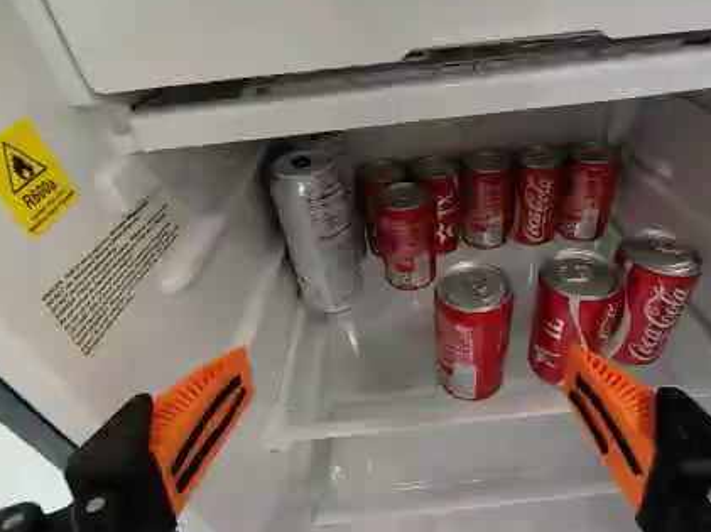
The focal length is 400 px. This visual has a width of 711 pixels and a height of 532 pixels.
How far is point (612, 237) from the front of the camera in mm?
445

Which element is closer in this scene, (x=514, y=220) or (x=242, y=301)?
(x=242, y=301)

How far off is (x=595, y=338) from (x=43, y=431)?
31.0 centimetres

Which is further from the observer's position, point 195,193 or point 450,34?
point 195,193

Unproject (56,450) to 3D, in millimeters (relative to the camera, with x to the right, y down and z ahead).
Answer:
(-121, 75, 180)

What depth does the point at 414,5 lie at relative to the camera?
14.8cm

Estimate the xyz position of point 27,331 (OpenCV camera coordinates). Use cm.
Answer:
(-10.9, 2.2, 14.9)

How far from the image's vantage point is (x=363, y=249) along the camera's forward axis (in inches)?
17.23

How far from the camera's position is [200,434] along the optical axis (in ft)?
0.488

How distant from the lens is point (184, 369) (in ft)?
0.774

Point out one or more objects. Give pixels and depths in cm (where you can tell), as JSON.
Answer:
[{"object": "clear glass shelf", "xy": [367, 382]}, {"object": "tall silver metal can", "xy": [323, 235], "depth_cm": 36.9}]

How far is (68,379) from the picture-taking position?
0.163 m

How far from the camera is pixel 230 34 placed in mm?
156

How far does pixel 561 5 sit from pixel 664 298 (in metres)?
0.221

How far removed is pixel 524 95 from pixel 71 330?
208mm

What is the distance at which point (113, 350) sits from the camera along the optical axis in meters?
0.186

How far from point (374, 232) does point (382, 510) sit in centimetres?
29.9

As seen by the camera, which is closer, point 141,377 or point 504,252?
point 141,377
